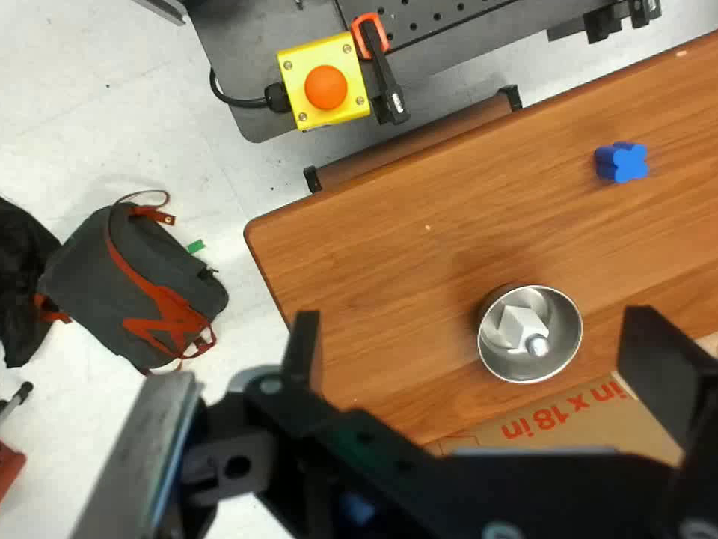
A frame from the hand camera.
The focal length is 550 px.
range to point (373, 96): 0.566 m
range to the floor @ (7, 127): 1.212 m
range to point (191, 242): 1.340 m
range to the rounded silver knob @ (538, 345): 0.590 m
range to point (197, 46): 1.209 m
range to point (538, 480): 0.089 m
